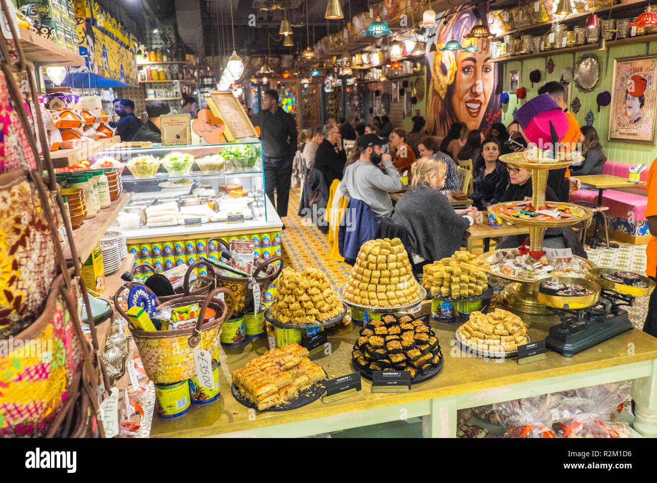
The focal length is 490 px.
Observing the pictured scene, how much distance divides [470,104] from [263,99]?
546cm

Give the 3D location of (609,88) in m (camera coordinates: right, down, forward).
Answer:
(4.50, -2.46, 7.88)

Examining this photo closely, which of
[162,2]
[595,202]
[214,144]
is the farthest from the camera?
[162,2]

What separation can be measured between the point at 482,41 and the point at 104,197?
33.9 ft

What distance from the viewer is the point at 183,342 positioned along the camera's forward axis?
5.38 feet

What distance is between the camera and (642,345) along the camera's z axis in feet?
7.41

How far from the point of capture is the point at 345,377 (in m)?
1.89

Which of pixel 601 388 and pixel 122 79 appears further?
pixel 122 79

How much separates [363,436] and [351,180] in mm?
4022

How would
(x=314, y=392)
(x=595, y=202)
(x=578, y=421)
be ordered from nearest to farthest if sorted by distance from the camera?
(x=314, y=392) → (x=578, y=421) → (x=595, y=202)

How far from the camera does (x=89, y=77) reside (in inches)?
261

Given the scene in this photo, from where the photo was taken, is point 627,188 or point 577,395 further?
point 627,188

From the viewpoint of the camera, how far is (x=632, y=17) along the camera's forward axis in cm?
717

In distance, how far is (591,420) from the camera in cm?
233

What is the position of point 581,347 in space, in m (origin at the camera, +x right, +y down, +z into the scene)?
(1.12, 0.47, 2.17)

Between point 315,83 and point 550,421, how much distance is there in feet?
71.7

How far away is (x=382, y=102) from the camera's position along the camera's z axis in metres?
18.2

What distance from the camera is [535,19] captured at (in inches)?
324

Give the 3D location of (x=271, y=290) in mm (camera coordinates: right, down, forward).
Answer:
(-501, 426, 4285)

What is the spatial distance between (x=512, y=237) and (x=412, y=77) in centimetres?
1210

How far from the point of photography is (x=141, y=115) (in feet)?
43.0

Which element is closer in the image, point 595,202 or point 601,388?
point 601,388

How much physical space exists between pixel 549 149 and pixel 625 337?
3.35 ft
